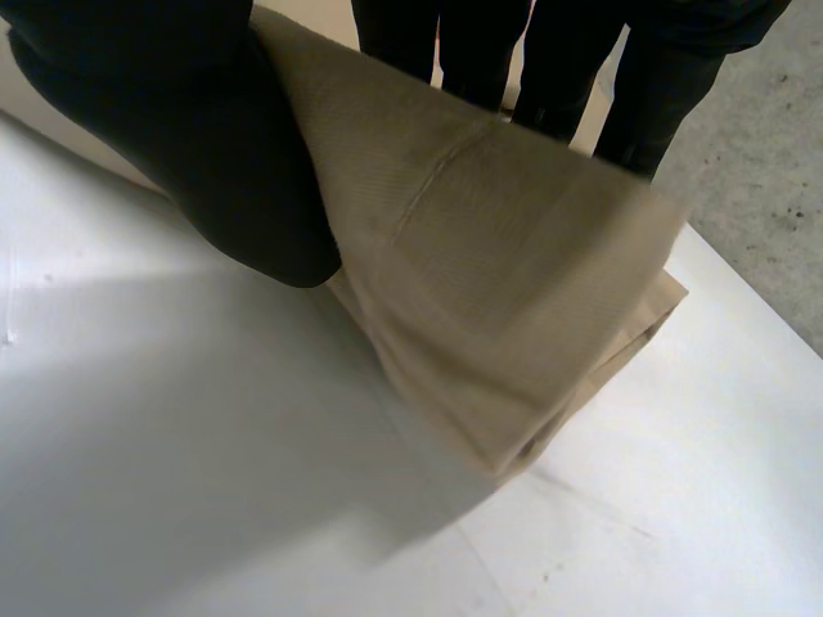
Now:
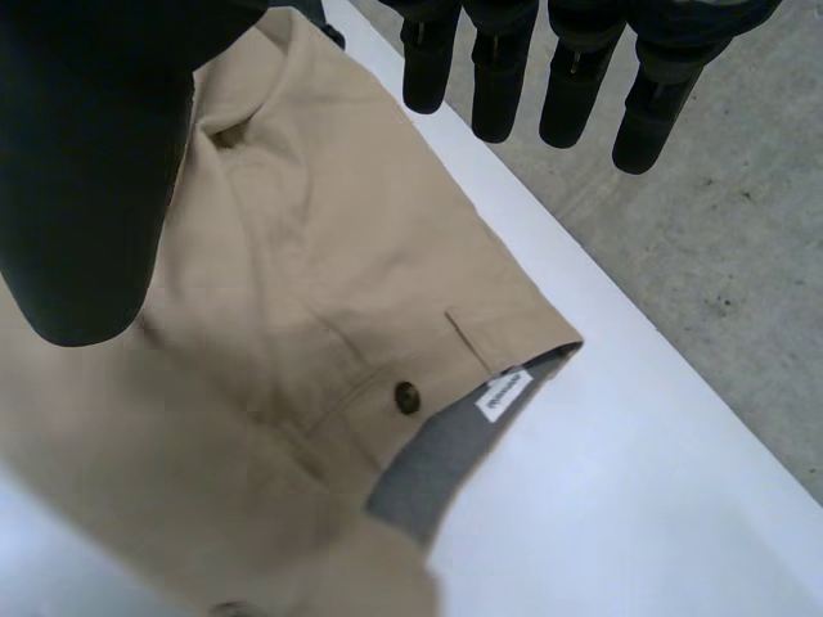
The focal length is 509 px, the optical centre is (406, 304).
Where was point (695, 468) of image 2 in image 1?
[780, 374]
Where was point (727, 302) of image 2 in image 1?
[799, 214]
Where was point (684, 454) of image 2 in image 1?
[767, 359]
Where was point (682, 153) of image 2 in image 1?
[753, 47]
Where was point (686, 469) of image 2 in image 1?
[772, 373]
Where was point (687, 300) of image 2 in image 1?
[750, 215]
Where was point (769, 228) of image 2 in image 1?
out of view
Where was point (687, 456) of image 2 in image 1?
[770, 362]
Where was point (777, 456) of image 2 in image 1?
out of view
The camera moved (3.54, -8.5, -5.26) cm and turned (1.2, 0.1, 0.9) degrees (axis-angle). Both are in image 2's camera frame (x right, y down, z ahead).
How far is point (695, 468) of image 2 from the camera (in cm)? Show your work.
Match in image 1: (780, 374)
Lens distortion: small
With the camera's turn undone = (780, 374) rotated by (-1.2, -0.1, -0.9) degrees = (781, 379)
Shift in y = 379 - 468 = -89 px
Pixels from centre = 379 - 304 = 75 px
Depth = (focal length * move down - pixels from centre * move ahead) / shift = (509 * (-8.5) - 75 * (-5.26)) / (-89) = (-4326.5 - (-394.5)) / (-89) = -3932 / (-89) = 44.2 cm
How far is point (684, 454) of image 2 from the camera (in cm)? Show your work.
Match in image 1: (767, 359)
Lens distortion: small
With the camera's turn undone = (767, 359) rotated by (-1.2, -0.1, -0.9) degrees = (767, 364)
Shift in y = 364 - 454 = -90 px
Pixels from centre = 364 - 304 = 60 px
Depth = (focal length * move down - pixels from centre * move ahead) / shift = (509 * (-8.5) - 60 * (-5.26)) / (-90) = (-4326.5 - (-315.6)) / (-90) = -4010.9 / (-90) = 44.6 cm
